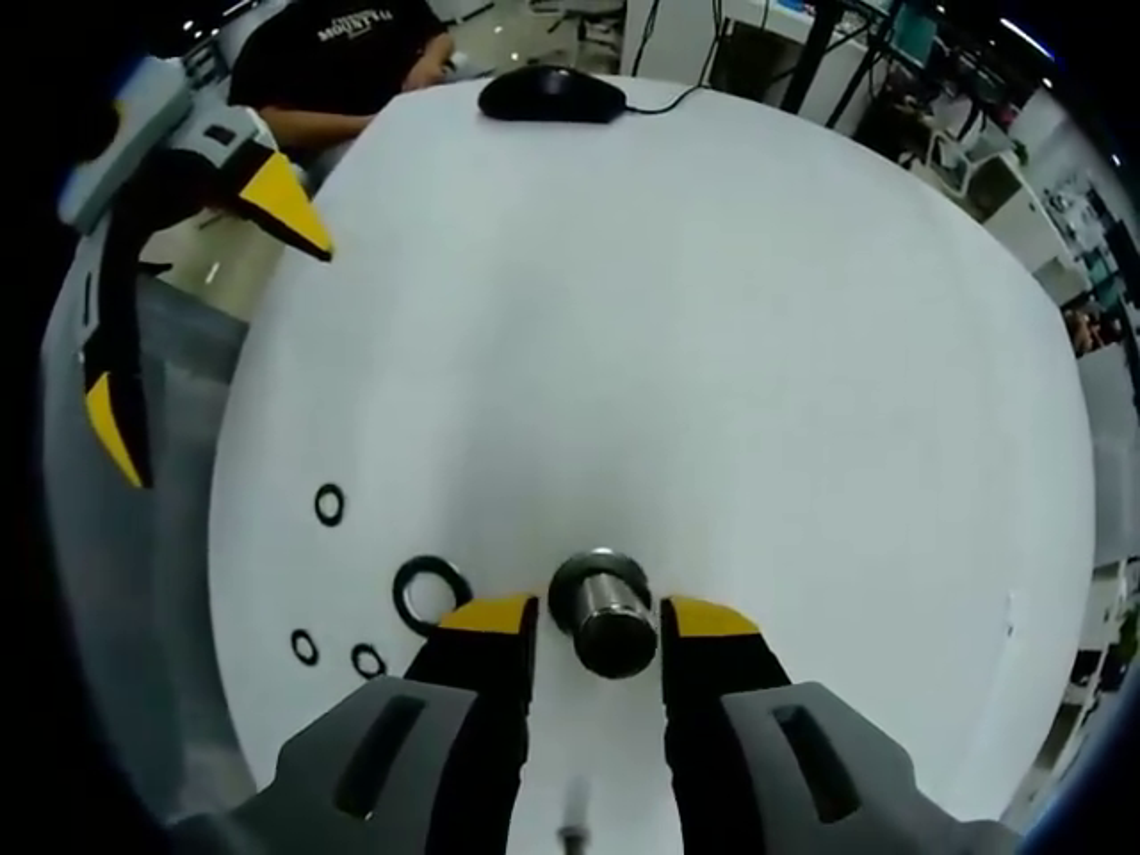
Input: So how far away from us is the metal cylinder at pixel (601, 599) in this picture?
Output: approximately 0.088 m
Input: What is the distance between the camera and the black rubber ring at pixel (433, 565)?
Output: approximately 0.138 m
